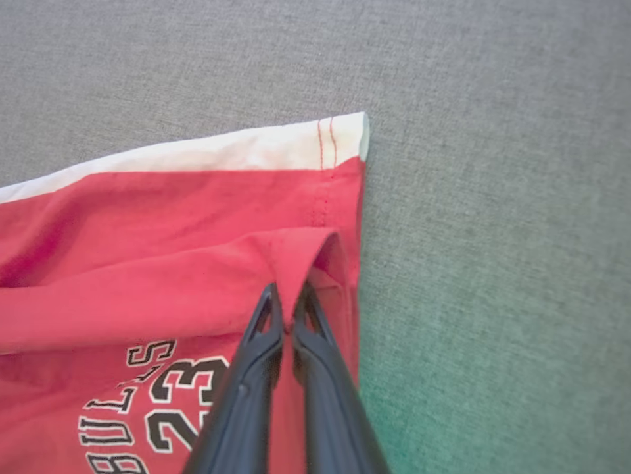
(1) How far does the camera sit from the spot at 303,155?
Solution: The spot at 303,155 sits about 15.4 cm away.
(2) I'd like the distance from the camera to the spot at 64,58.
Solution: About 21.3 cm from the camera.
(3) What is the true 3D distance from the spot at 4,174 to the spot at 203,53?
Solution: 16.9 cm or so.
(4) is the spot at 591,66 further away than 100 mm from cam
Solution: Yes.
